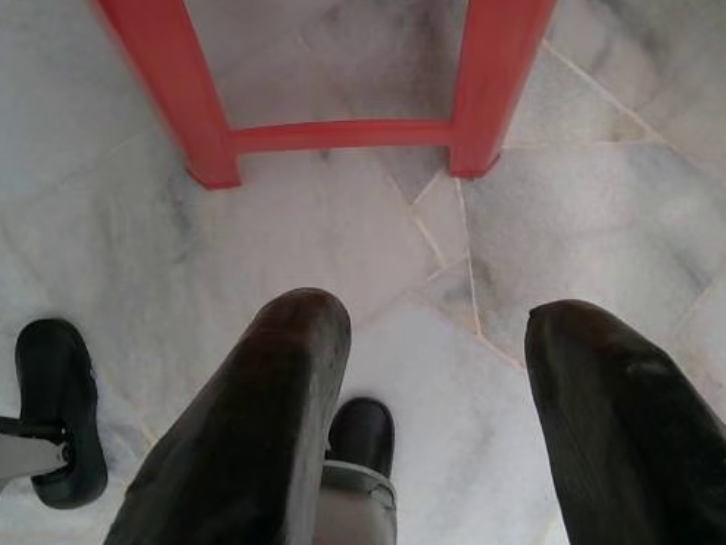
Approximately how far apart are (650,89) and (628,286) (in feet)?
0.760

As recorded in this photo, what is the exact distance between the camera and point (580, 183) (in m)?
0.661

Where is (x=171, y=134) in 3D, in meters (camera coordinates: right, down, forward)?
(-0.163, -0.117, 0.520)

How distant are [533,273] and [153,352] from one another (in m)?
0.422

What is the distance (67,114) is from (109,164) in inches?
2.86

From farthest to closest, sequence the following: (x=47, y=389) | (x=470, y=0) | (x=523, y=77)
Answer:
1. (x=47, y=389)
2. (x=523, y=77)
3. (x=470, y=0)

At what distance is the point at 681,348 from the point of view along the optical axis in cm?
64.6

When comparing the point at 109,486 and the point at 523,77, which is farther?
the point at 109,486

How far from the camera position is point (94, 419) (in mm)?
642

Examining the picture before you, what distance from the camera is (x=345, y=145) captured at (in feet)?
1.829

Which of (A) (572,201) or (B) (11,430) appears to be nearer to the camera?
(B) (11,430)

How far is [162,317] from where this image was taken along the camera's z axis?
0.652 m

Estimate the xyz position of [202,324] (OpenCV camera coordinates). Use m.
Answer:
(-0.172, 0.057, 0.651)

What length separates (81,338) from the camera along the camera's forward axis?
652 mm

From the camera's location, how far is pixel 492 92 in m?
0.458

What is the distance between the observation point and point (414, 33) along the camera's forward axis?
0.676 meters

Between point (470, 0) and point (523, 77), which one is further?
point (523, 77)

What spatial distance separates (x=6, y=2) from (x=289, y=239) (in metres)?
0.406

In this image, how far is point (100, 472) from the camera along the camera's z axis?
629mm

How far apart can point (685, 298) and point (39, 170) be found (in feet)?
2.391

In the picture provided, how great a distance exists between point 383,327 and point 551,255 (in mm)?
204

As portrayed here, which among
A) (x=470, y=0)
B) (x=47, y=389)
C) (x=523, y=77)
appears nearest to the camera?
(x=470, y=0)

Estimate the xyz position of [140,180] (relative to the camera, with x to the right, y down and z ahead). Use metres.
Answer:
(-0.241, -0.100, 0.664)
